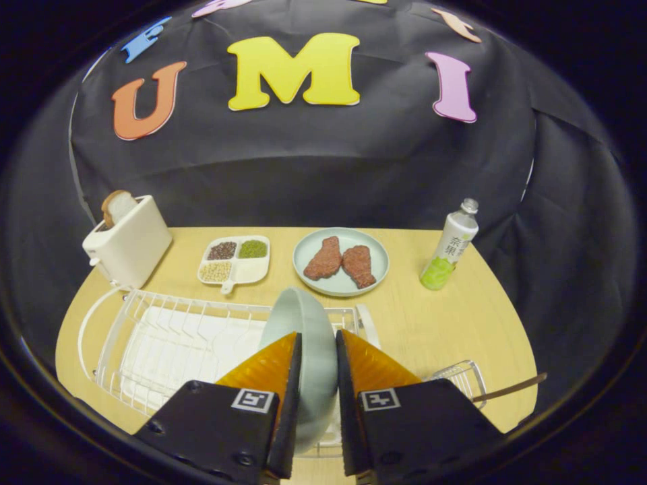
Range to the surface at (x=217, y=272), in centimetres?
39.6 cm.
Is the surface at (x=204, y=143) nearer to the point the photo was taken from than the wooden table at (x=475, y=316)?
No.
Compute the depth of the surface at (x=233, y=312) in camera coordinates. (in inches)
12.8 in.
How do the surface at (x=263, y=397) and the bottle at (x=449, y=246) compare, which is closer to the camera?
The surface at (x=263, y=397).
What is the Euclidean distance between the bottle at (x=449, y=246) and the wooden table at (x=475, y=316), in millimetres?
188 mm.
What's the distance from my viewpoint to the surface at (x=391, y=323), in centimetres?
33.0 cm.
